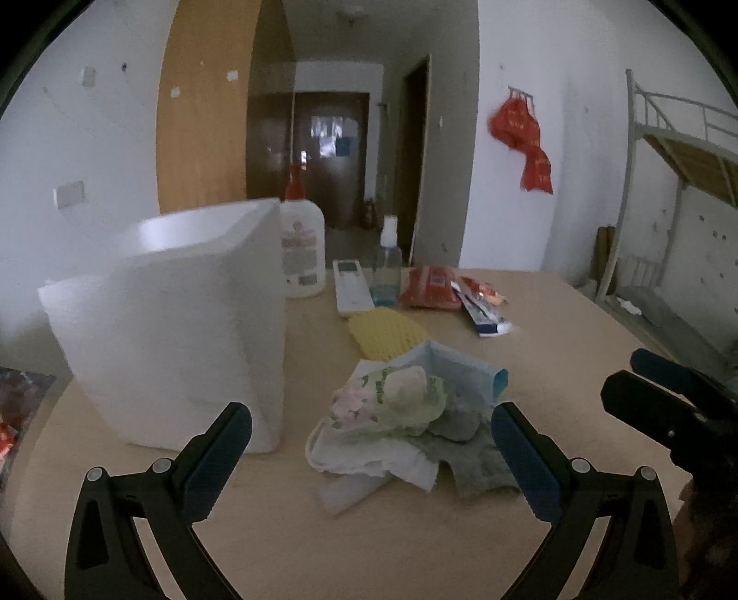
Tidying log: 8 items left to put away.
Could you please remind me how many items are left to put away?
There are 8 items left to put away.
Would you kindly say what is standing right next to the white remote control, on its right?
A small clear bottle with a white cap is standing next to the remote control.
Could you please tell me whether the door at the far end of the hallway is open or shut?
The door at the far end of the hallway is shut.
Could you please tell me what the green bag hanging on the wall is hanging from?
The bag is red, on a wall hook.
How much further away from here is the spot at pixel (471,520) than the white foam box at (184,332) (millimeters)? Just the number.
25
